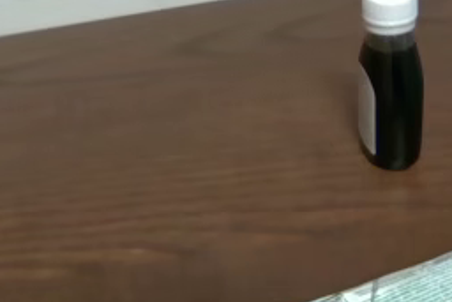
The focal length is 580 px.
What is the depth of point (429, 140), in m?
0.378
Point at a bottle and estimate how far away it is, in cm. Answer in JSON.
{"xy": [391, 87], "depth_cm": 32.9}
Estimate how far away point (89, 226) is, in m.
0.356
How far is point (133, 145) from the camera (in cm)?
42.1
